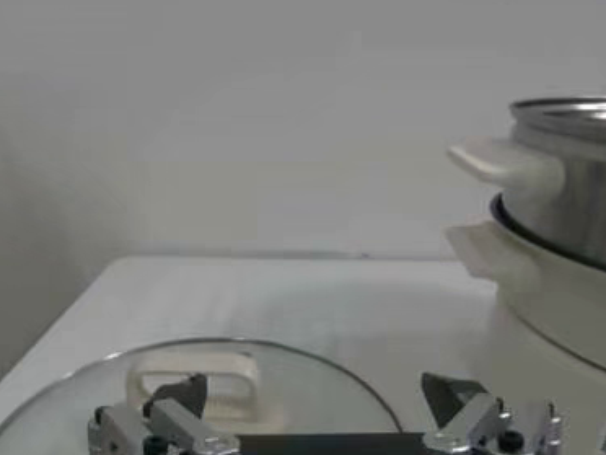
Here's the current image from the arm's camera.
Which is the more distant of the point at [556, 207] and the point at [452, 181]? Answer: point at [452, 181]
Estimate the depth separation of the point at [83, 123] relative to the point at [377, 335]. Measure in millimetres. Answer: 150
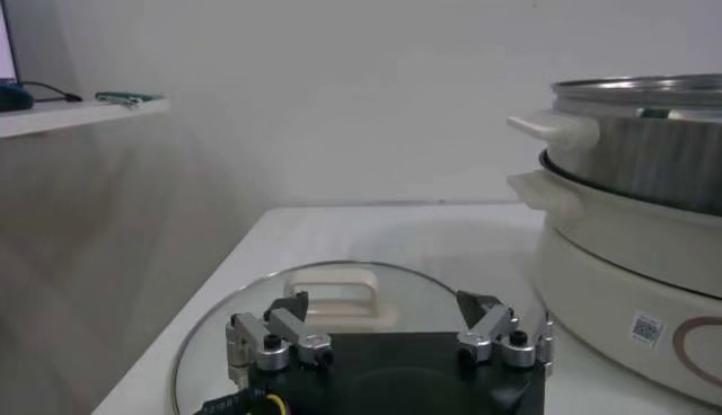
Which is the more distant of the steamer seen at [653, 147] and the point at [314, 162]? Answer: point at [314, 162]
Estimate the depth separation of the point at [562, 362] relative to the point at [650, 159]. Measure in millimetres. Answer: 74
